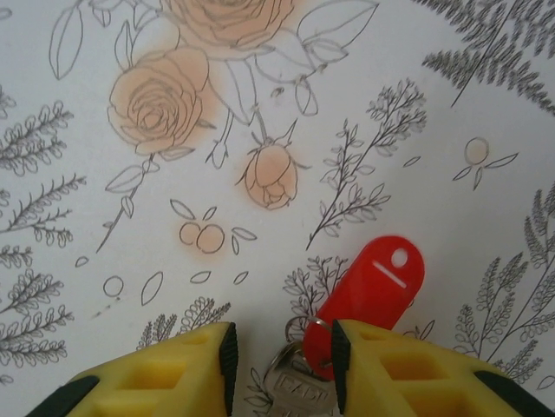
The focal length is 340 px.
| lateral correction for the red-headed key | right |
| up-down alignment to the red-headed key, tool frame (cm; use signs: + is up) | 0.7 |
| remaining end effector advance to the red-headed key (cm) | 1.3 |
